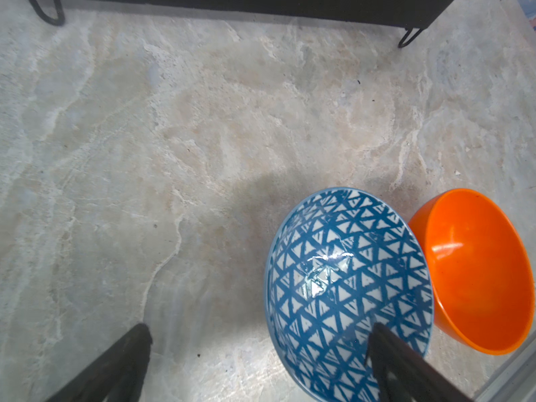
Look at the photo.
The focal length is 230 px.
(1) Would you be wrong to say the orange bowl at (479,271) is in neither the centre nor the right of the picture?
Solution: yes
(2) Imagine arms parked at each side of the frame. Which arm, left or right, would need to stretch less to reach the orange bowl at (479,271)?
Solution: right
